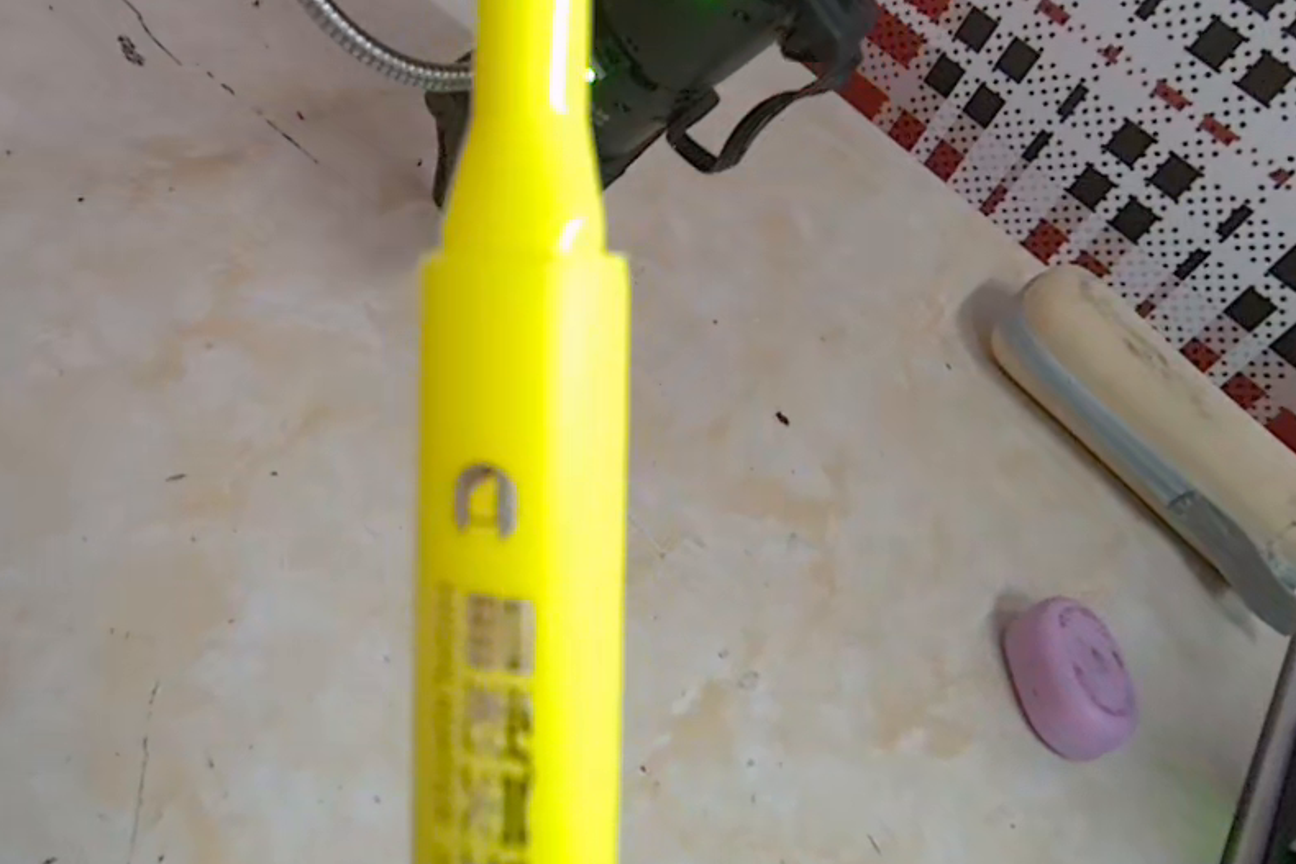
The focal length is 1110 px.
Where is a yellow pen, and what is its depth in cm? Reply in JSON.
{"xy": [522, 286], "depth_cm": 7.3}
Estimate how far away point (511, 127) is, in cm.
7.5
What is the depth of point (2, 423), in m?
0.38
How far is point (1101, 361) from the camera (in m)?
0.54
